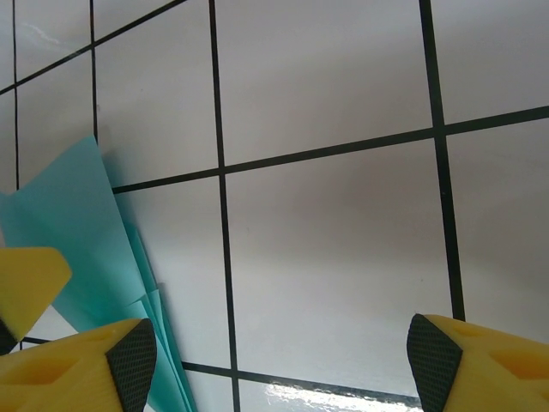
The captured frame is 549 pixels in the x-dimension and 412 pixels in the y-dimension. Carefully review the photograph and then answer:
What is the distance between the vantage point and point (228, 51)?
0.171 meters

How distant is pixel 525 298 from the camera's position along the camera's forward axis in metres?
0.111

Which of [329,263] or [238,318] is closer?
[329,263]

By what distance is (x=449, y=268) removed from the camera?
12.2cm

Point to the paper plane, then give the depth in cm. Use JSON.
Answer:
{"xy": [86, 248], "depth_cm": 21.0}

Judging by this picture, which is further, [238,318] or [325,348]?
[238,318]

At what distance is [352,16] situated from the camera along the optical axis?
0.141 metres

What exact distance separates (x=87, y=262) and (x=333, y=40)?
0.616 ft

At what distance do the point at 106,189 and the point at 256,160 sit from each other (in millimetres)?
102

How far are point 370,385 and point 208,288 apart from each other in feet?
0.287

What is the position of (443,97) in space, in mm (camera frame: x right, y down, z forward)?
(63, -42, 125)

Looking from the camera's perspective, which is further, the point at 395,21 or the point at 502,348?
the point at 395,21

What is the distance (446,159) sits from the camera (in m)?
0.123

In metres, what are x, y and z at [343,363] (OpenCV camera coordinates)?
(0.029, 0.064, 0.140)

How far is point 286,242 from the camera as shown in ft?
0.504

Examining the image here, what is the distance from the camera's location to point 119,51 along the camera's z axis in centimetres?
21.1

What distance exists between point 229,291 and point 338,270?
0.057 m

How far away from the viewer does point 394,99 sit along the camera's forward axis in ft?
0.436
